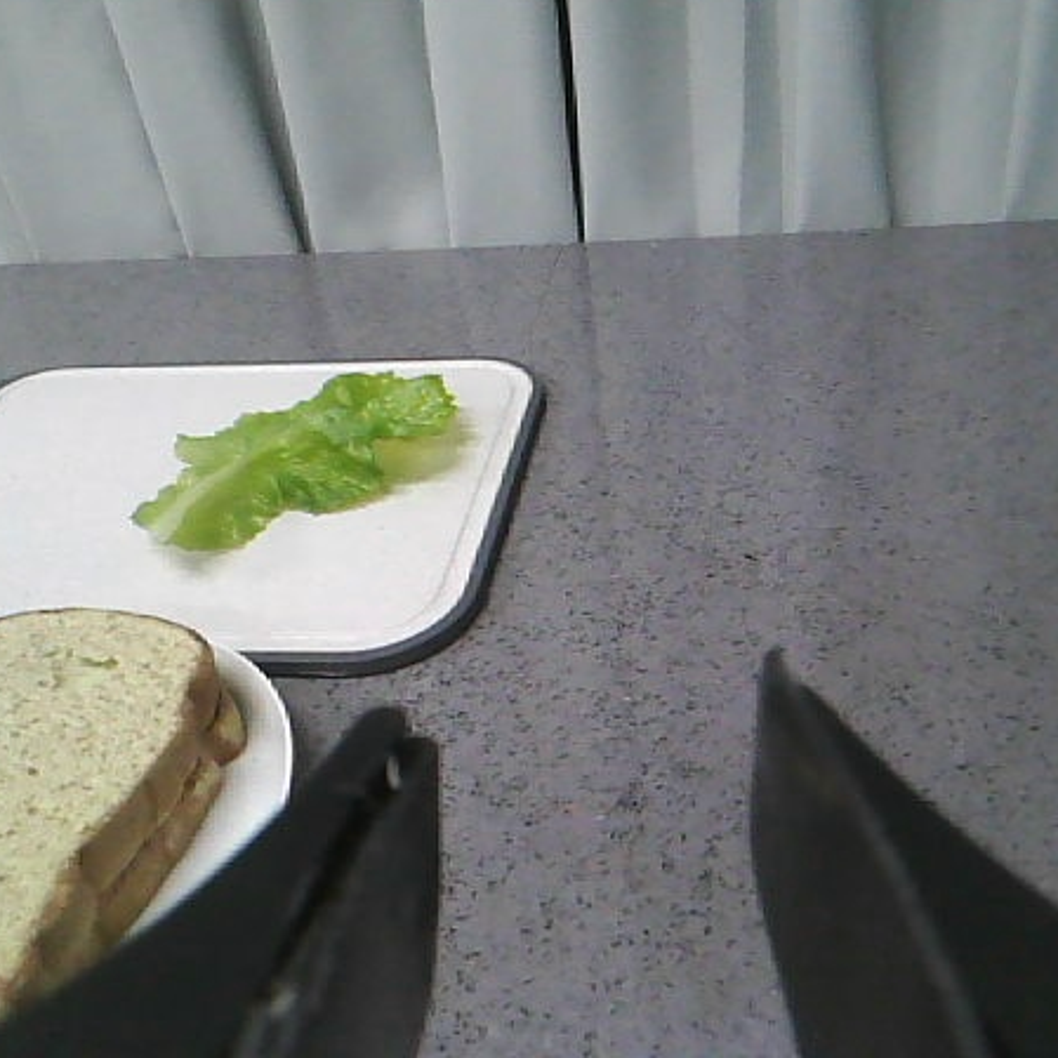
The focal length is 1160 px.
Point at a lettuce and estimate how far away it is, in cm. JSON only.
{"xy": [302, 458], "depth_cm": 52.4}
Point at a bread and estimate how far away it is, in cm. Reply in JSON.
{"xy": [20, 792], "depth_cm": 33.6}
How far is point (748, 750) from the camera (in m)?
0.38
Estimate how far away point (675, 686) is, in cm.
40.5
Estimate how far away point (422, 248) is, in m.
0.80
